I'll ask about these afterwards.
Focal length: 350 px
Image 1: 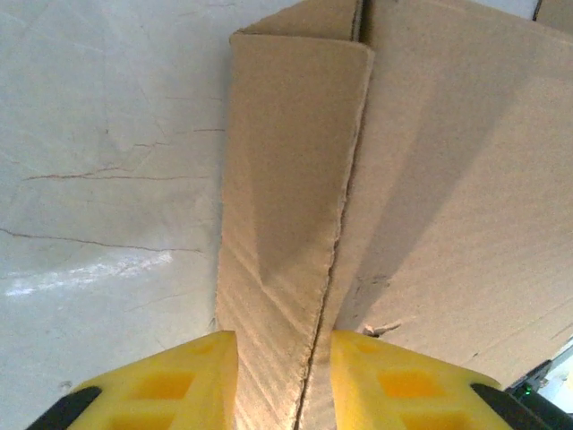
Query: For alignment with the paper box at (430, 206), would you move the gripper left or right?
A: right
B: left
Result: A
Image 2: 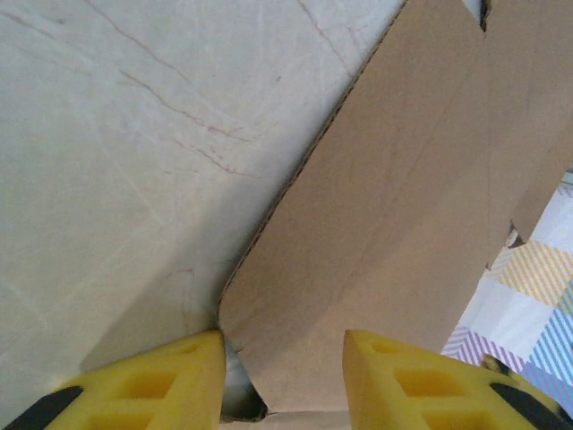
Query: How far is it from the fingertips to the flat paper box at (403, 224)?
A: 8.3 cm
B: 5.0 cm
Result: A
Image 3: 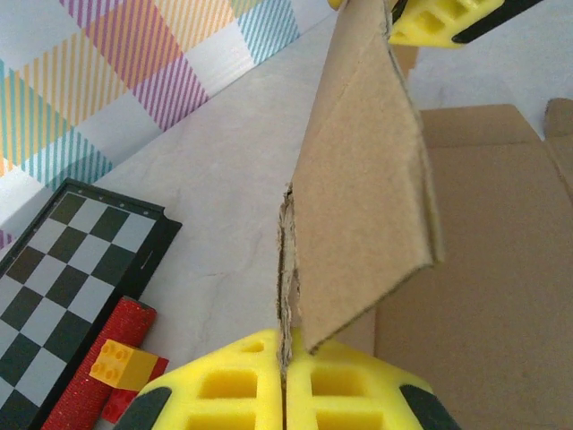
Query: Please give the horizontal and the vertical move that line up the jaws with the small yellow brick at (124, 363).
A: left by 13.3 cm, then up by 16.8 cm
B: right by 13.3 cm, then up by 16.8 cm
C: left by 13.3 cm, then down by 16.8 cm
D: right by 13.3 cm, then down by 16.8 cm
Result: C
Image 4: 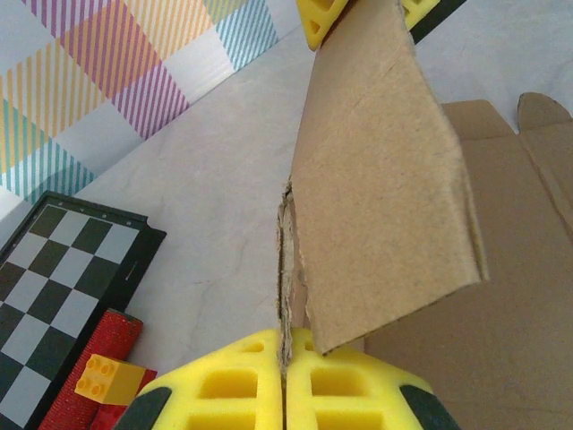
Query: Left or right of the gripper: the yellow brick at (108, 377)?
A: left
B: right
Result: A
